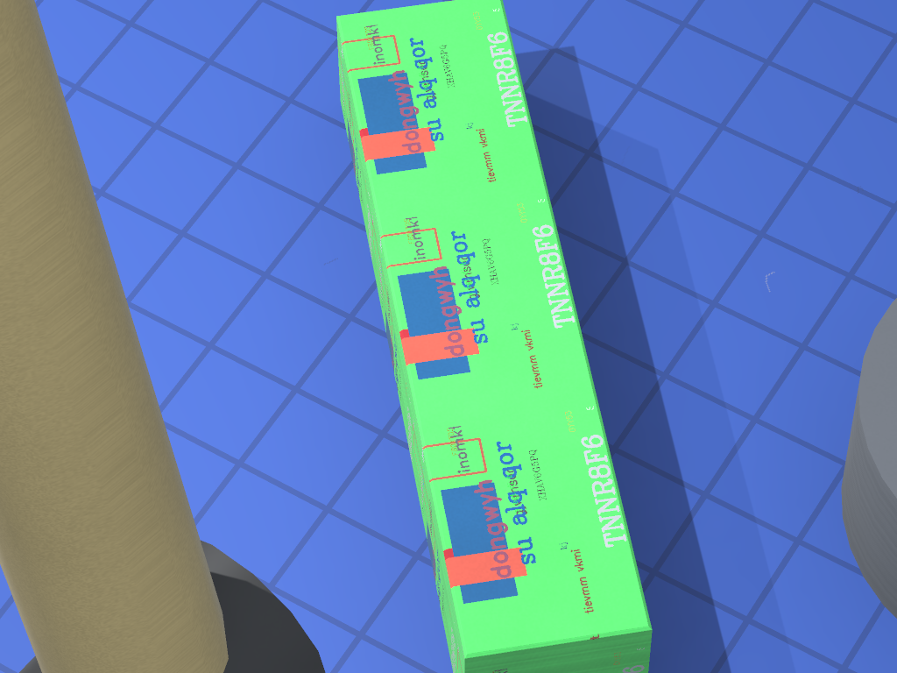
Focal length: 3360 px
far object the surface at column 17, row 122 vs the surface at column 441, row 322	surface at column 441, row 322
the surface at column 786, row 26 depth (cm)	97.9
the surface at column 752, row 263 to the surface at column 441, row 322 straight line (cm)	10.5
